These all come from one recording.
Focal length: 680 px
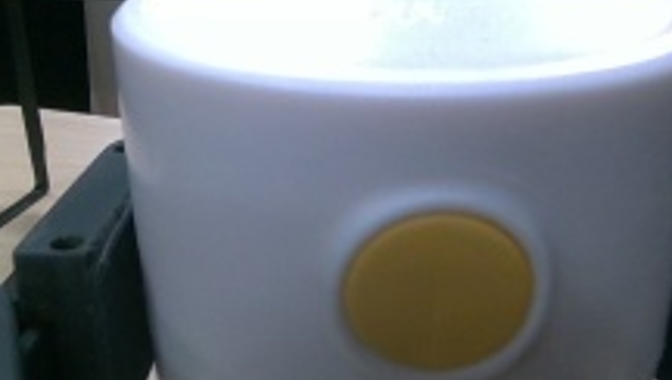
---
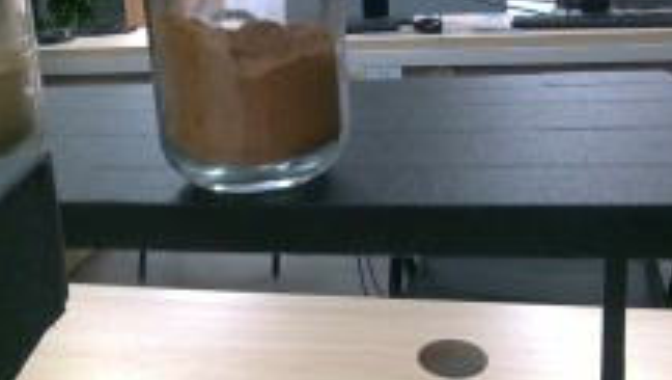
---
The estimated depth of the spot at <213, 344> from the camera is 535 mm.
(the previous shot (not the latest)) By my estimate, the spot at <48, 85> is 1492 mm from the camera.
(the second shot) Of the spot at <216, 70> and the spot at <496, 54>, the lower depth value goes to the spot at <216, 70>.
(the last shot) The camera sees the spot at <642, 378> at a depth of 469 mm.
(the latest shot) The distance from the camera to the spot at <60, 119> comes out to 319 mm.
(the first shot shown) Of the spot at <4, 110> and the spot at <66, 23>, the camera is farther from the spot at <66, 23>.
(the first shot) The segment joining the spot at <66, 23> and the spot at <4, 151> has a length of 951 mm.
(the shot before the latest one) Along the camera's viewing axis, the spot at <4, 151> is 603 mm out.
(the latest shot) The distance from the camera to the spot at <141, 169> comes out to 231 mm.
